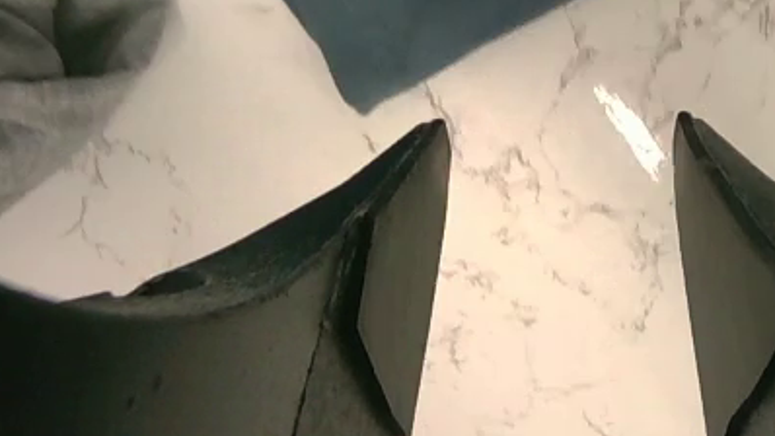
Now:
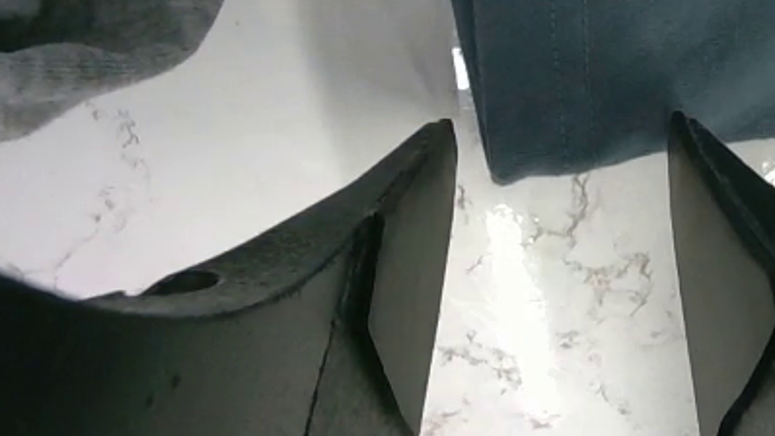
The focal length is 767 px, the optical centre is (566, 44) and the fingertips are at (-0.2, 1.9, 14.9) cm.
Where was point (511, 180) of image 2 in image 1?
[369, 109]
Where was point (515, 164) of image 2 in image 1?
[364, 95]
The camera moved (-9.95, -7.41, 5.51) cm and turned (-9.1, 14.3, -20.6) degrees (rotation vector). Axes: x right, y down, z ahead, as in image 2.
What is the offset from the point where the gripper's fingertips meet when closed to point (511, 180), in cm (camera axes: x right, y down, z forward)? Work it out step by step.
In image 1: (369, 109)
Lens distortion: small
Corrected for the turn = (369, 109) rotated by (9.1, -14.3, 20.6) degrees = (159, -129)
Parallax in x = 159 - 511 = -352 px
Pixels from centre = 159 - 566 = -407 px
Depth = (focal length * move right - pixels from centre * move ahead) / parallax = (767 * (-9.95) - (-407) * 5.51) / (-352) = (-7631.65 - (-2242.57)) / (-352) = -5389.08 / (-352) = 15.3 cm
Right of the camera = (x - centre x) * depth / focal length = (511 - 566) * 15.3 / 767 = -1.1 cm
Down from the camera = (y - centre y) * depth / focal length = (180 - 44) * 15.3 / 767 = 2.7 cm
From the fingertips = (right, down, depth) - fingertips = (-1.1, 2.7, 15.3) - (-0.2, 1.9, 14.9) = (-0.9, 0.8, 0.4) cm
Between the fingers? yes
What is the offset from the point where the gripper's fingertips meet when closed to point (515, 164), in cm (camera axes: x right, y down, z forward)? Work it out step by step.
In image 1: (364, 95)
Lens distortion: small
Corrected for the turn = (364, 95) rotated by (9.1, -14.3, 20.6) degrees = (158, -147)
Parallax in x = 158 - 515 = -357 px
Pixels from centre = 158 - 566 = -408 px
Depth = (focal length * move right - pixels from centre * move ahead) / parallax = (767 * (-9.95) - (-408) * 5.51) / (-357) = (-7631.65 - (-2248.08)) / (-357) = -5383.57 / (-357) = 15.1 cm
Right of the camera = (x - centre x) * depth / focal length = (515 - 566) * 15.1 / 767 = -1.0 cm
Down from the camera = (y - centre y) * depth / focal length = (164 - 44) * 15.1 / 767 = 2.4 cm
From the fingertips = (right, down, depth) - fingertips = (-1.0, 2.4, 15.1) - (-0.2, 1.9, 14.9) = (-0.8, 0.5, 0.2) cm
Between the fingers? yes
